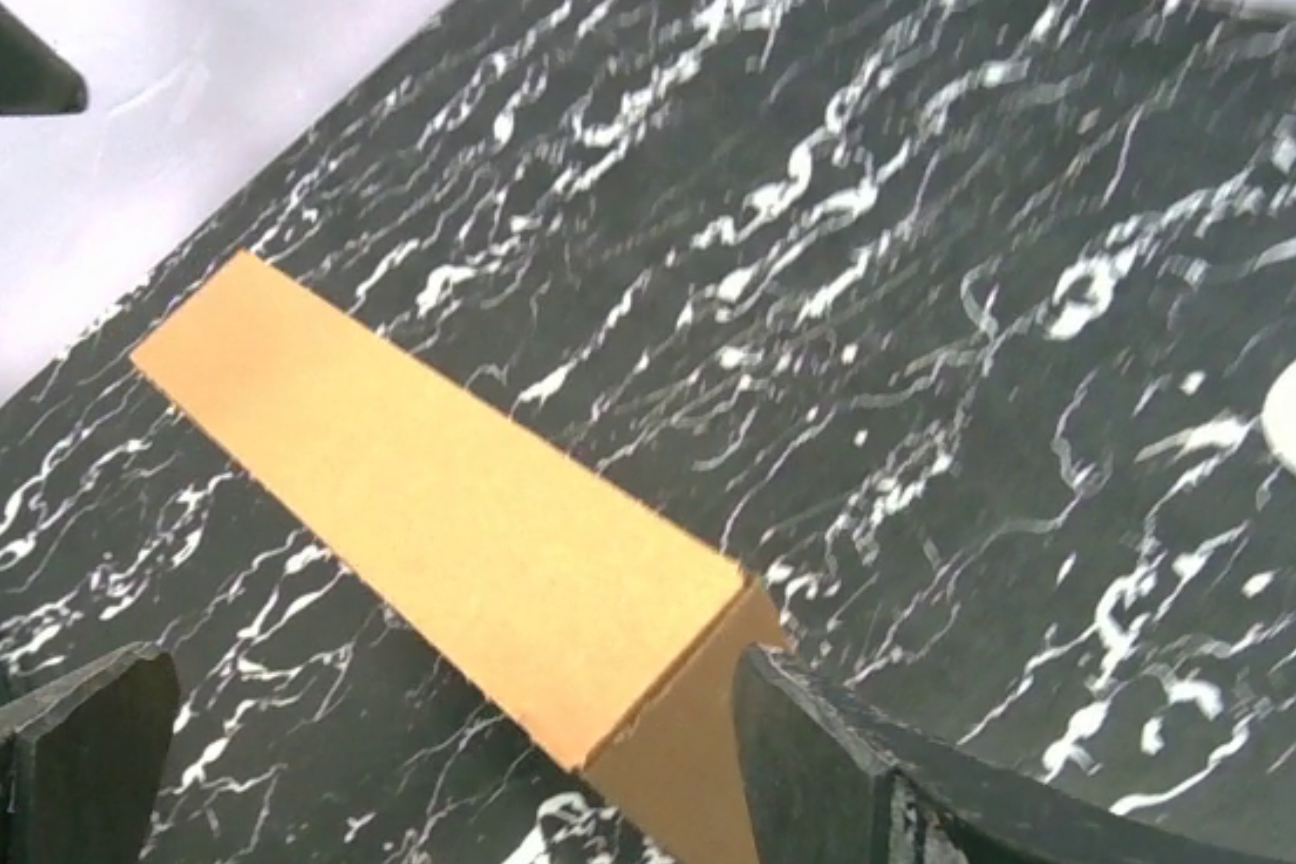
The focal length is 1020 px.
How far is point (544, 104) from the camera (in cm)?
67.4
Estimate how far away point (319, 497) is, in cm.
30.0
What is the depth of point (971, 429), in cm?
42.7
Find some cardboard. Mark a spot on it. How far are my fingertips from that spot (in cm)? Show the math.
Where the fingertips would meet: pixel (447, 667), depth ≈ 14.9 cm
Cardboard: pixel (591, 616), depth ≈ 24.1 cm
Ahead = object depth - fingertip depth = 24.1 - 14.9 = 9.2 cm
Right of the fingertips ≈ 2.9 cm
Down from the fingertips ≈ -0.1 cm
Total distance = sqrt(ahead^2 + right^2 + down^2) = sqrt(9.2^2 + 2.9^2 + (-0.1)^2) = 9.6 cm
